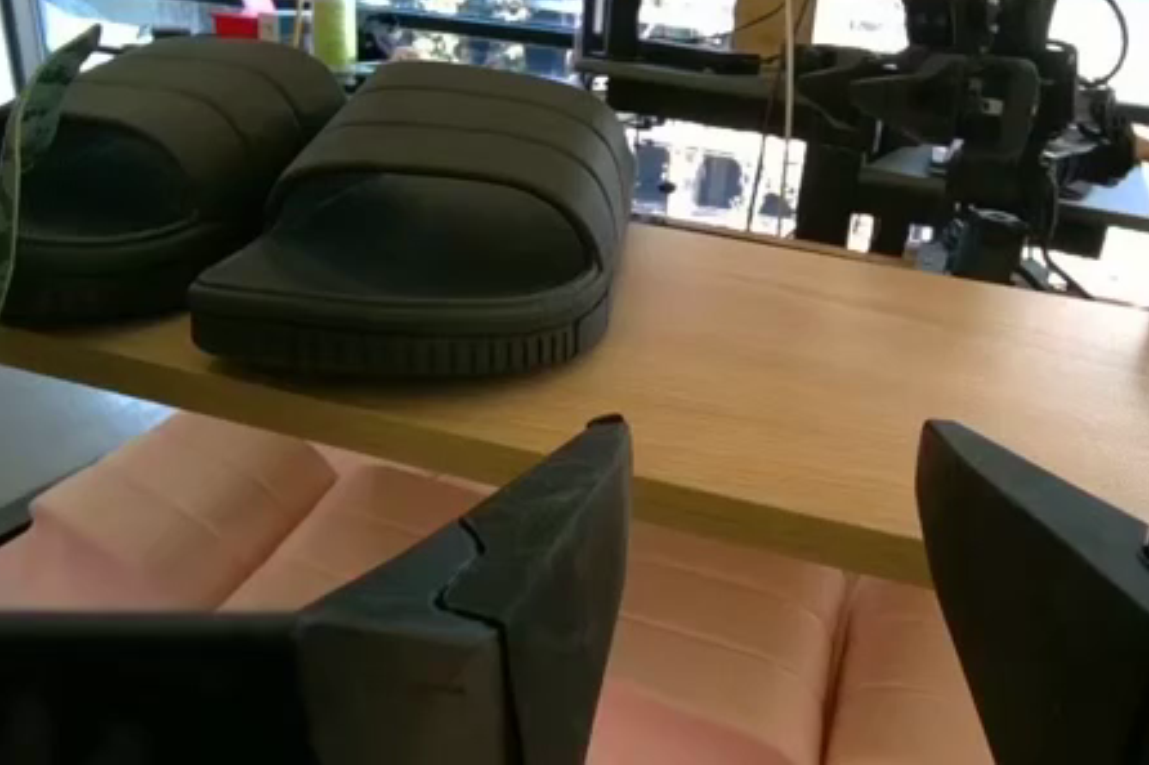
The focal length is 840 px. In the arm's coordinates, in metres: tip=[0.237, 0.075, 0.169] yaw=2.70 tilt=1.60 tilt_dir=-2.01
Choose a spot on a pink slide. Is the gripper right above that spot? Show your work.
Pink slide: at (227, 519)
Where the gripper would land: (732, 741)
Gap right in the picture ≈ -0.180 m
Gap up in the picture ≈ 0.182 m
Picture right, in the arm's axes = (cos(yaw), sin(yaw)) = (cos(2.70), sin(2.70)) = (-0.904, 0.427)
Picture up, in the arm's axes = (-sin(yaw), cos(yaw)) = (-0.427, -0.904)
Move = gap right × picture right + gap up × picture up = -0.180 × (-0.904, 0.427) + 0.182 × (-0.427, -0.904) = (0.085, -0.241) m
New position = tip + move = (0.237, 0.075) + (0.085, -0.241) = (0.322, -0.166) m
Length of the move = √(0.085² + (-0.241)²) = 0.256 m
Lined up (within 0.02 m)? 0.256 ≥ 0.02, so no
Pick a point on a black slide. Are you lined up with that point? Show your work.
Black slide: at (428, 264)
Where the gripper would land: (732, 741)
Gap right in the picture ≈ -0.084 m
Gap up in the picture ≈ 0.120 m
Picture right, in the arm's axes = (cos(yaw), sin(yaw)) = (cos(2.70), sin(2.70)) = (-0.904, 0.427)
Picture up, in the arm's axes = (-sin(yaw), cos(yaw)) = (-0.427, -0.904)
Move = gap right × picture right + gap up × picture up = -0.084 × (-0.904, 0.427) + 0.120 × (-0.427, -0.904) = (0.025, -0.144) m
New position = tip + move = (0.237, 0.075) + (0.025, -0.144) = (0.262, -0.069) m
Length of the move = √(0.025² + (-0.144)²) = 0.146 m
Lined up (within 0.02 m)? 0.146 ≥ 0.02, so no
